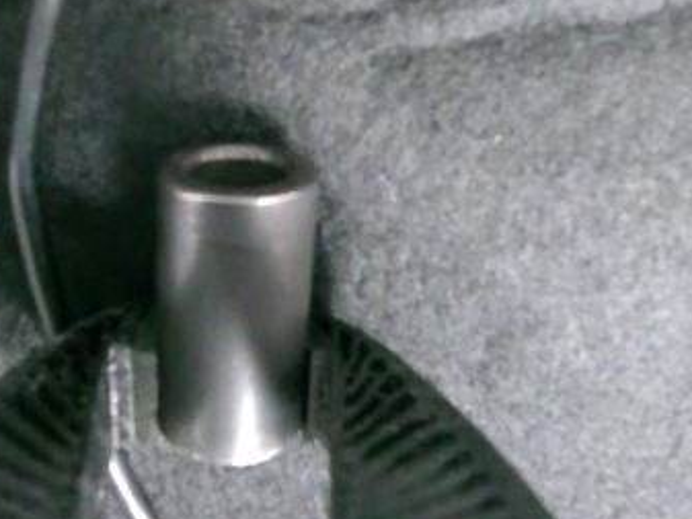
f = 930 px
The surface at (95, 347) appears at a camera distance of 0.118 m.
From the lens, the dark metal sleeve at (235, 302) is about 0.120 m away.
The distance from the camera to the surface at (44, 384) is 0.109 m.
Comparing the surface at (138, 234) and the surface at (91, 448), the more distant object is the surface at (138, 234).
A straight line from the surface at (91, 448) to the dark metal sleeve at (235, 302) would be 0.027 m long.
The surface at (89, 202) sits 0.146 m from the camera.
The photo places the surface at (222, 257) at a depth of 0.118 m.
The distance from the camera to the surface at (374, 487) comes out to 0.099 m.
